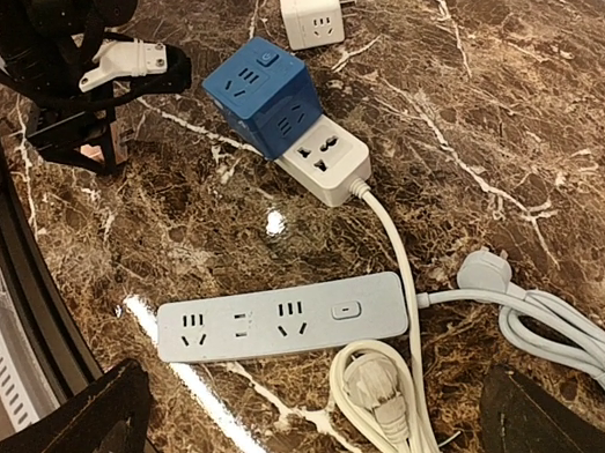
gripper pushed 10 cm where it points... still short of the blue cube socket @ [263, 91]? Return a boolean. True
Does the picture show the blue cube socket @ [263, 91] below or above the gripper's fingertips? Above
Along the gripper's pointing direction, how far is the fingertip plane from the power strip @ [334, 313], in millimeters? Approximately 124 mm
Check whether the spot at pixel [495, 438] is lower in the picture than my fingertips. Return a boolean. True
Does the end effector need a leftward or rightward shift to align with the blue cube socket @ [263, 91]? Left
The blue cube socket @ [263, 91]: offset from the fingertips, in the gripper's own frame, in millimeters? Left by 36 mm; up by 34 mm; forward by 199 mm
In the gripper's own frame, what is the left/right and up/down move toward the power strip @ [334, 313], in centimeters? Right by 1.2 cm; down by 9.0 cm
